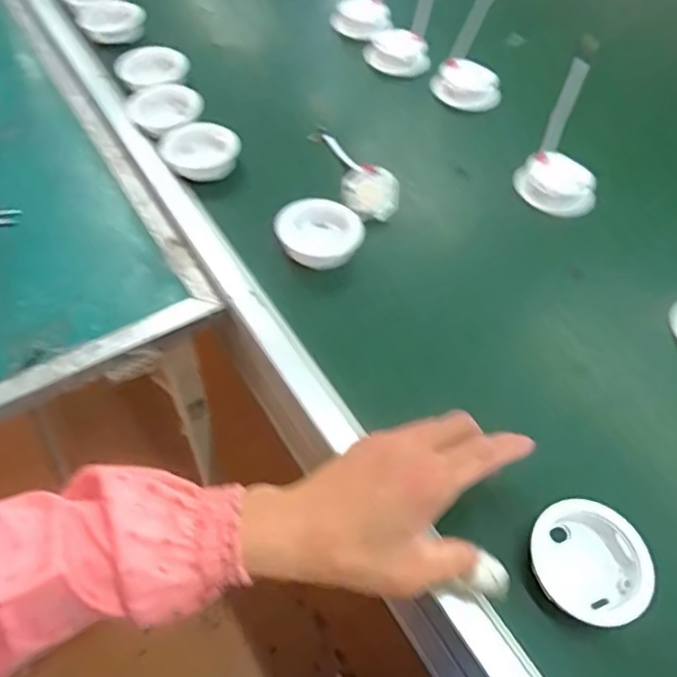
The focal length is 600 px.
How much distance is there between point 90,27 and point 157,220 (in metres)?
0.346

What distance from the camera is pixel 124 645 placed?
1006mm

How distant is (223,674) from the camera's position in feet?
3.267

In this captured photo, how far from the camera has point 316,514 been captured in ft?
1.071

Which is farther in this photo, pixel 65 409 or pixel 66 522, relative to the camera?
pixel 65 409

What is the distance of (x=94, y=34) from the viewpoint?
719 mm

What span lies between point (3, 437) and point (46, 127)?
13.49 inches

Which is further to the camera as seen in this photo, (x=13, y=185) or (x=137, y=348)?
(x=13, y=185)

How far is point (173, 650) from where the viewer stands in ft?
3.321

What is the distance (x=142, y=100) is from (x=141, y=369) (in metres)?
0.309

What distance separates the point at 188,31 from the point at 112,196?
0.490 meters

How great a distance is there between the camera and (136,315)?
0.509m

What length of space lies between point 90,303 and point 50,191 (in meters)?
0.155

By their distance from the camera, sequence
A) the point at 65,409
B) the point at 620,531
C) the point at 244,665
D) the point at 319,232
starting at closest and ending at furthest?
the point at 620,531 → the point at 319,232 → the point at 65,409 → the point at 244,665

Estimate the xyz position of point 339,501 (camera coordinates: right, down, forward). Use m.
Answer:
(0.000, 0.088, 0.329)

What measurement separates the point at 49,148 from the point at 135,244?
6.96 inches

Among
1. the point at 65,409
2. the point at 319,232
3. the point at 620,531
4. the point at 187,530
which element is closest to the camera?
the point at 187,530

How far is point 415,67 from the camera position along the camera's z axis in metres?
0.734

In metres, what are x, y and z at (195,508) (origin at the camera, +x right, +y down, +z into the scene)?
(-0.078, 0.092, 0.327)

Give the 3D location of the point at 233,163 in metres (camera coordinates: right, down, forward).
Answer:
(-0.105, -0.174, 0.588)

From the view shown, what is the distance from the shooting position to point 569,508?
39.6 centimetres

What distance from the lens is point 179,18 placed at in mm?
931

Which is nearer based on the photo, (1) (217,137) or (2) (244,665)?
(1) (217,137)
